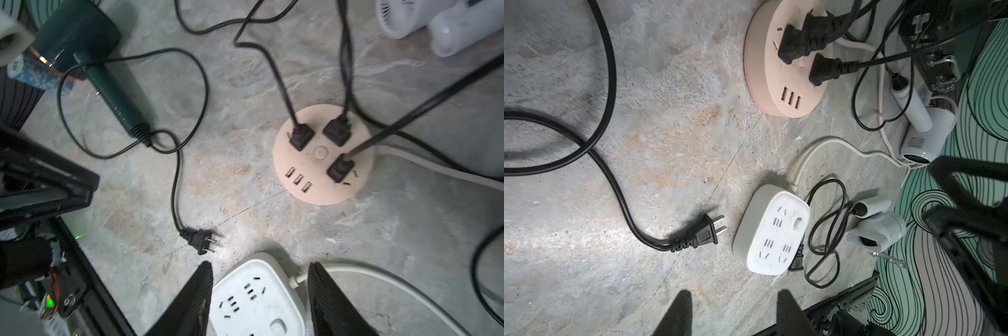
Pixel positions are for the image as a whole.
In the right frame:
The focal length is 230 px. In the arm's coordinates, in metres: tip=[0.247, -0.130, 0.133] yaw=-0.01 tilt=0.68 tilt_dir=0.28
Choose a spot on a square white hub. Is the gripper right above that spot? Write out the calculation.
Square white hub: pixel (772, 233)
Going straight down, the gripper lands at: (640, 197)
Error right in the image ~ 0.133 m
Error up in the image ~ -0.068 m
Image right, in the arm's axes = (cos(yaw), sin(yaw)) = (cos(-0.01), sin(-0.01)) = (1.000, -0.010)
Image up, in the arm's axes = (-sin(yaw), cos(yaw)) = (0.010, 1.000)
Move = error right * image right + error up * image up = 0.133 * (1.000, -0.010) + (-0.068) * (0.010, 1.000) = (0.132, -0.069) m
New position = tip + move = (0.247, -0.130) + (0.132, -0.069) = (0.379, -0.199) m
Distance to move = sqrt(0.132**2 + (-0.069)**2) = 0.149 m
Lined up (within 0.02 m)? 0.149 >= 0.02, so no
